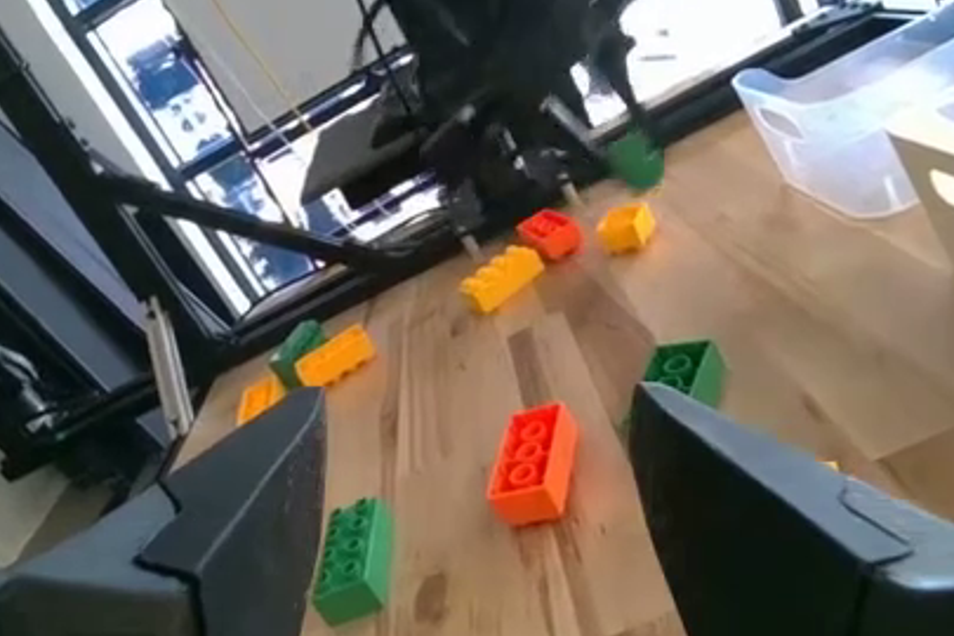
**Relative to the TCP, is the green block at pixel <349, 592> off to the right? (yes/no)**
No.

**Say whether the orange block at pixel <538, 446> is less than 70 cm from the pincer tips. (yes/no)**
Yes.

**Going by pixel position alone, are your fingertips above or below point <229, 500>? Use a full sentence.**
In the image, the fingertips are above point <229, 500>.

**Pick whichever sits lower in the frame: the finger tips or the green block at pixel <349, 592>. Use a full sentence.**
In the frame, the green block at pixel <349, 592> appears lower than the finger tips.

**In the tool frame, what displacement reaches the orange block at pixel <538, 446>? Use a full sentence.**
In the end effector's own frame, reaching the orange block at pixel <538, 446> takes a move of 0.051 m to the right, 0.157 m down and 0.238 m forward.

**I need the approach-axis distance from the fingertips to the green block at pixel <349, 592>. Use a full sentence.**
Measured along the approach axis, the fingertips are short of the green block at pixel <349, 592> by 0.199 m.

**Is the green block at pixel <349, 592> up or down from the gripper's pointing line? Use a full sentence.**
To aim directly at the green block at pixel <349, 592>, the end effector must shift, in its own frame, down.

